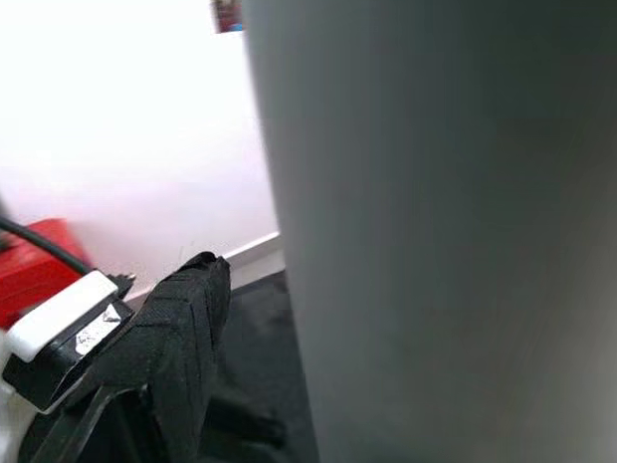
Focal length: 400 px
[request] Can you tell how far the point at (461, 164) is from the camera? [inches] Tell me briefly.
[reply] About 2.4 in from the camera.
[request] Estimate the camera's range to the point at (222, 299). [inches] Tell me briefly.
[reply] Estimated at 3.8 in.
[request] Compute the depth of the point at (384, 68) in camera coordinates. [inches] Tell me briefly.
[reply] 2.6 in or so.
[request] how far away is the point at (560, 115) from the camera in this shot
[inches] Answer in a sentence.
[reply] It's 2.1 in away.
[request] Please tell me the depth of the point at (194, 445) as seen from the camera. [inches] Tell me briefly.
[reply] 2.8 in.
